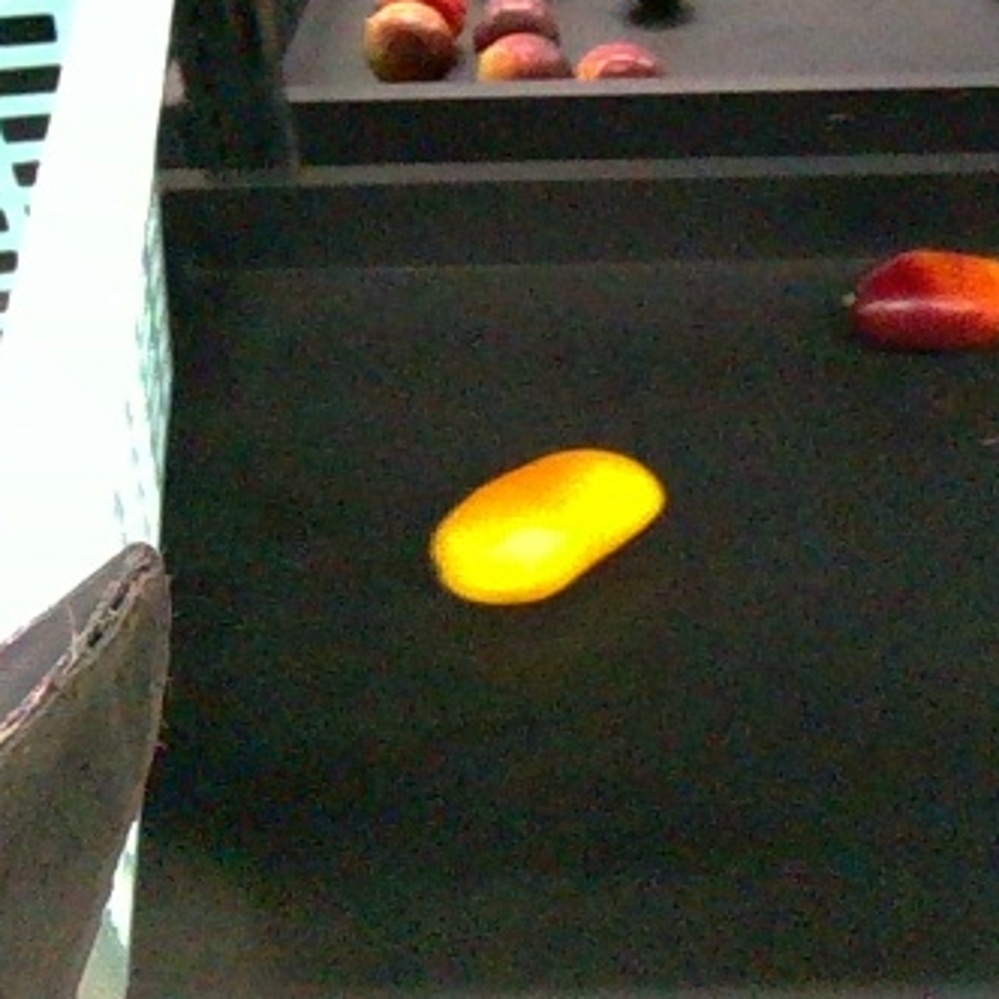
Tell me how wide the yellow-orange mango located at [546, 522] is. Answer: about 6.1 centimeters
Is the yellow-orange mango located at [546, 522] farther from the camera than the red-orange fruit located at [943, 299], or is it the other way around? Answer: the red-orange fruit
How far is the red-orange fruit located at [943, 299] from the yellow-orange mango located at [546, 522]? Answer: about 30.4 centimeters
